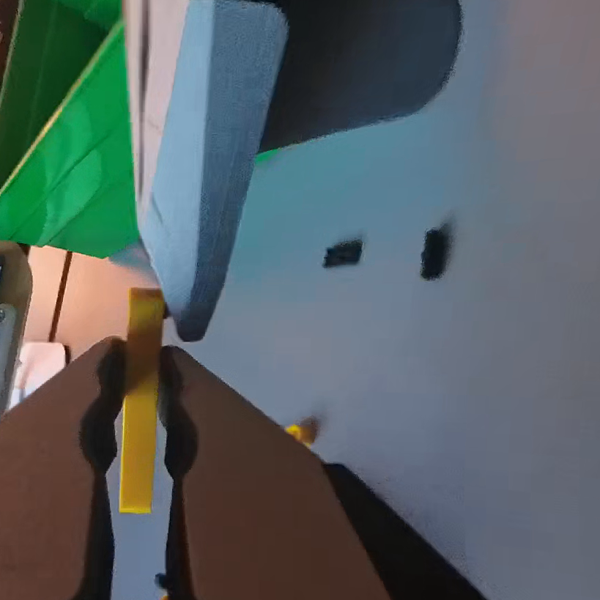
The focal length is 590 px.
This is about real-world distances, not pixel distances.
Between pixel x=419, y=19 and pixel x=21, y=498, the distance is 4.2 inches.
The camera sees pixel x=61, y=355 at a depth of 18.5 inches.
In this image, the depth of pixel x=1, y=484 is roughly 3.1 inches.
